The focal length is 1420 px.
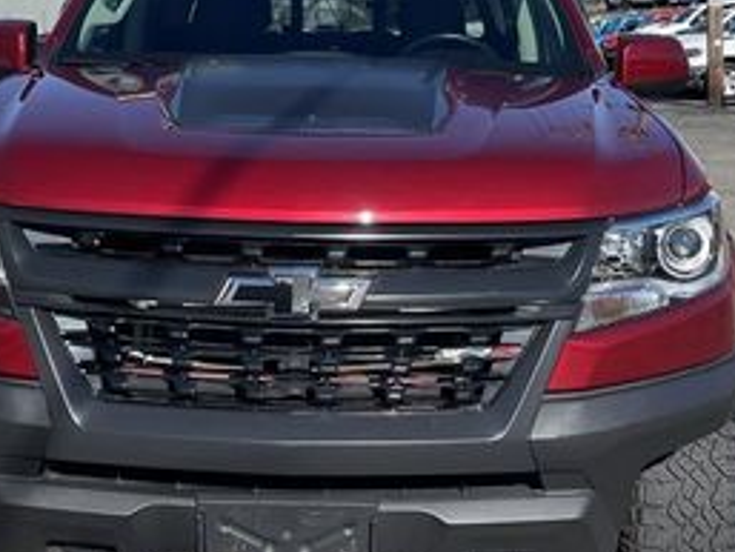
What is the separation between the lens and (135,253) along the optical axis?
9.51ft

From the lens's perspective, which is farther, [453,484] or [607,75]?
[607,75]

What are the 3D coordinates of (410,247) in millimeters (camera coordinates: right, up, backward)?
(86, 59, -2875)

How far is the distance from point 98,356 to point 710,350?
4.31 feet

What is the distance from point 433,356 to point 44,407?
0.79 m

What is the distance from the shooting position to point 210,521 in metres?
2.86

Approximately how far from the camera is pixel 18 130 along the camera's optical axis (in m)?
3.22

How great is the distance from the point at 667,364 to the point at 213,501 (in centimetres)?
99

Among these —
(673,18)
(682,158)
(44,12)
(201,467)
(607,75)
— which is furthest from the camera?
(44,12)

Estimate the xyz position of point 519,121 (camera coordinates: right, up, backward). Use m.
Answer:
(0.36, 0.37, -3.36)

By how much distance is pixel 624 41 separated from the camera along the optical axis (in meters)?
4.67

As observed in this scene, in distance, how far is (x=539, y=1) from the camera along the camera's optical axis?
456 cm

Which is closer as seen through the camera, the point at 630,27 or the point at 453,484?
the point at 453,484

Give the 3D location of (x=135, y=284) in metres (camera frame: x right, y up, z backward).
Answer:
(-0.47, -0.02, -2.84)

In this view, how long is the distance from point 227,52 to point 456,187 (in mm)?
1548

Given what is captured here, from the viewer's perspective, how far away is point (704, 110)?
85.8ft

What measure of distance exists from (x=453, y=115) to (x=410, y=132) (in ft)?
0.75

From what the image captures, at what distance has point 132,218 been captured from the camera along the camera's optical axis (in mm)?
2863

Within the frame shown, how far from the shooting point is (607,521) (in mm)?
3005

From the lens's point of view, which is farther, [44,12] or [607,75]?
[44,12]

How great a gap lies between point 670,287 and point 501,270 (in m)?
0.40

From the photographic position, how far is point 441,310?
2.86 metres

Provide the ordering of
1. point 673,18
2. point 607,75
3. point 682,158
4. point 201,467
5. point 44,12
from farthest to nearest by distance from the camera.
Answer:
1. point 44,12
2. point 673,18
3. point 607,75
4. point 682,158
5. point 201,467
